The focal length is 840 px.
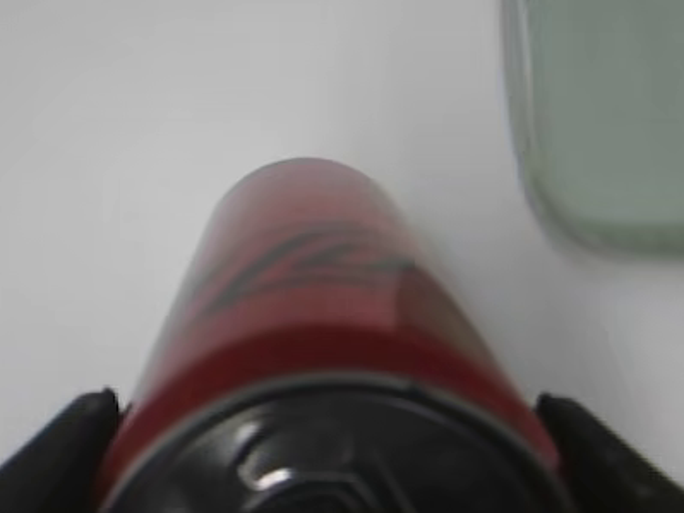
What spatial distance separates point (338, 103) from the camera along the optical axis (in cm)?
34.6

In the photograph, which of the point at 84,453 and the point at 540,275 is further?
the point at 540,275

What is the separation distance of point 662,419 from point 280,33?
8.66 inches

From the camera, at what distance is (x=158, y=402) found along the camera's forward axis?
0.09 m

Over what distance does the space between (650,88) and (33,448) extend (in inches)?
11.99

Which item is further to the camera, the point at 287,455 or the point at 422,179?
the point at 422,179

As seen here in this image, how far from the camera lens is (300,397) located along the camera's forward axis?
8.6cm

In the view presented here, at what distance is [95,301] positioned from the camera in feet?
1.14

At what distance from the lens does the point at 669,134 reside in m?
0.34

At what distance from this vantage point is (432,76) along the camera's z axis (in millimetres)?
345

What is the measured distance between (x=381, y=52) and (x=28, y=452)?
27.3 centimetres

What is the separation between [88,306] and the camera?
34.8cm

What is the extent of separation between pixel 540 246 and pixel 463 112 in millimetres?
63

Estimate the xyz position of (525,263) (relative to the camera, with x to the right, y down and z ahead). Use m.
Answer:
(0.075, 0.003, 0.348)

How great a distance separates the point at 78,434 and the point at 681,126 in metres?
0.30

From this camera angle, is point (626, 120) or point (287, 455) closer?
point (287, 455)

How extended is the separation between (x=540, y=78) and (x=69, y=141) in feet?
0.64

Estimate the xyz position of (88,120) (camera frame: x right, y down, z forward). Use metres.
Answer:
(-0.106, -0.056, 0.346)

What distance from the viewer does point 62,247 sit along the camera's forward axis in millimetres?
347

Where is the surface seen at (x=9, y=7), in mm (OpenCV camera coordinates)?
(-138, -103, 344)

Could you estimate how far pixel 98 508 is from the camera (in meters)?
0.09
